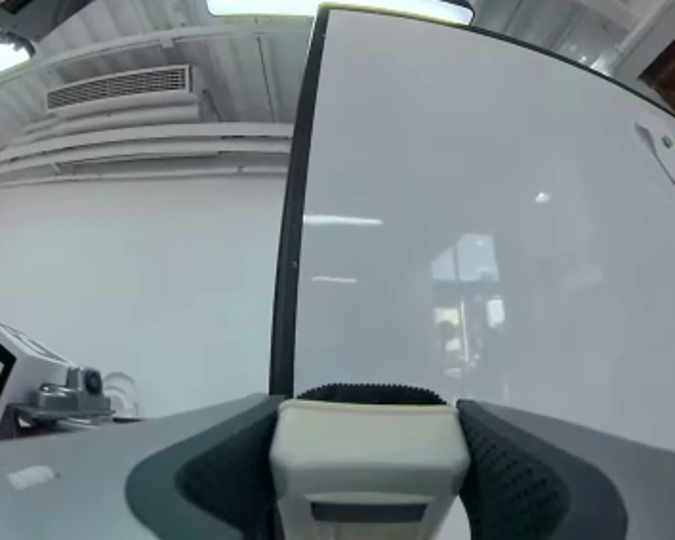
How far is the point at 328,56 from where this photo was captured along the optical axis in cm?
33.9

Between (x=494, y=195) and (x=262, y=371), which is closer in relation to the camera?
(x=494, y=195)

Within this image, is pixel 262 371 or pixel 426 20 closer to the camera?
pixel 426 20

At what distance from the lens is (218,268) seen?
2.03 metres

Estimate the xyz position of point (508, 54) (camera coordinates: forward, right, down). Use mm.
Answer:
(375, 290, -380)

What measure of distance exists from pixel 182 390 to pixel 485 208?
211.4 cm

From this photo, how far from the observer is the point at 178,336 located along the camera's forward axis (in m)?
1.88

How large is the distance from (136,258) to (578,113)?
2577mm

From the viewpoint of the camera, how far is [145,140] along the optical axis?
186.9cm

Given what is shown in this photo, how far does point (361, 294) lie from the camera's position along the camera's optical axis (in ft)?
0.84

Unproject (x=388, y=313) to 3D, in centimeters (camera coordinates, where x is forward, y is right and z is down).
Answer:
(25.2, 4.5, 4.0)

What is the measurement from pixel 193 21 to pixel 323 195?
195.6 cm

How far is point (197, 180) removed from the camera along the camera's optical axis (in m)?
2.22

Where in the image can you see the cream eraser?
(357, 495)

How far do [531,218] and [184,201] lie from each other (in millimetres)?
2428

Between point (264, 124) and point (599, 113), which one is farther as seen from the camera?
point (264, 124)

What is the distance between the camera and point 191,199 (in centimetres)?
217.4

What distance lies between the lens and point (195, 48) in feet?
4.96
